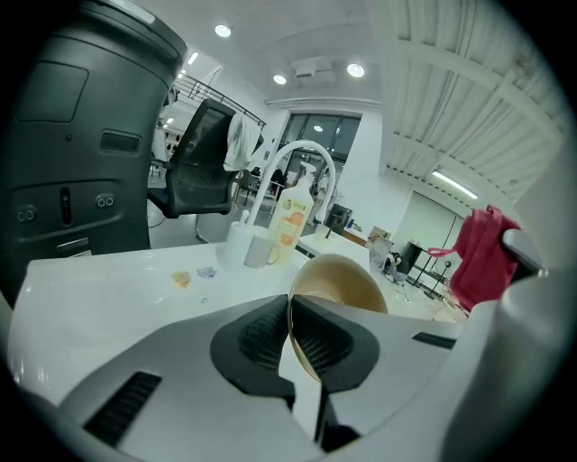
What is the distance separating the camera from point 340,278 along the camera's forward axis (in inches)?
5.61

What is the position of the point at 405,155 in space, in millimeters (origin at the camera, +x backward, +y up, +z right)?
(-2528, 1862, 2929)

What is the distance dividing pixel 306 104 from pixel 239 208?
217.63 inches

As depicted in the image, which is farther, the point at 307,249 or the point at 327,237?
the point at 327,237

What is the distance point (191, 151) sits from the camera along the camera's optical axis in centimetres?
54.4

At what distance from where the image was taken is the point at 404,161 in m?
2.834

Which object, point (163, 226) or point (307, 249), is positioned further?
point (163, 226)

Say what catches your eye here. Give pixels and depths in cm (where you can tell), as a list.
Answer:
- cloth (483,258)
- bowl (341,281): 14.3 cm

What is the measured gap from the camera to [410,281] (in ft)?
10.605

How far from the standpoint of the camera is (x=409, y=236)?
11.836 feet

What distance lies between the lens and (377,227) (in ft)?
12.723

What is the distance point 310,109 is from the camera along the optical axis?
457.8 centimetres

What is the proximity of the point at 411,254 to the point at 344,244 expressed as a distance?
4044mm

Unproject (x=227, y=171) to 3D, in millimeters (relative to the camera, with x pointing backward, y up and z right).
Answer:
(-819, 385, -396)

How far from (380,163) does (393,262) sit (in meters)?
2.802

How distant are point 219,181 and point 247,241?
72.1 centimetres

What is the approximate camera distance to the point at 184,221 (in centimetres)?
142.7

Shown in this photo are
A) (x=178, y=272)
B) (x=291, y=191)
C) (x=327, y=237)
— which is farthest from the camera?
(x=327, y=237)
